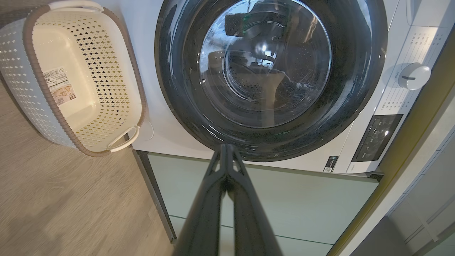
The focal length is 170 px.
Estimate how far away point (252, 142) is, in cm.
48.0
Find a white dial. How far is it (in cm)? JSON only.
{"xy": [413, 75], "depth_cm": 33.9}
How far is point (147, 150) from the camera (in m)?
0.641
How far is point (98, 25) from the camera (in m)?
0.395
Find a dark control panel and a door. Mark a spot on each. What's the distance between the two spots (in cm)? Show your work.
Dark control panel: at (376, 136), depth ≈ 43.0 cm
Door: at (270, 71), depth ≈ 41.8 cm
Gap across the image ≈ 32.0 cm
Depth gap = 43.0 - 41.8 = 1.2 cm
Total distance = √(gap across the image² + depth gap²) = √(32.0² + 1.2²) = 32.0 cm
